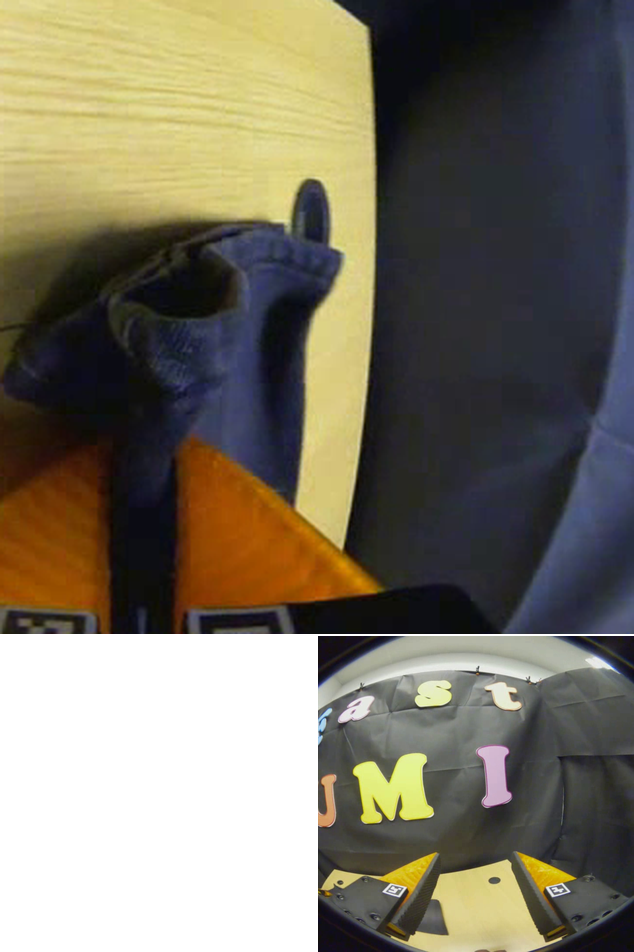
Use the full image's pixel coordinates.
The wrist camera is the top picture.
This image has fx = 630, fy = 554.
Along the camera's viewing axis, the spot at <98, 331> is 140 mm out.
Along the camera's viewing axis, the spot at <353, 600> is 85 mm out.
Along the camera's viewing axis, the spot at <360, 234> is 431 mm out.
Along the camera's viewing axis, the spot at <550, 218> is 425 mm out.
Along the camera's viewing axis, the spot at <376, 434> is 520 mm out.
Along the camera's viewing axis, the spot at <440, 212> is 456 mm out.
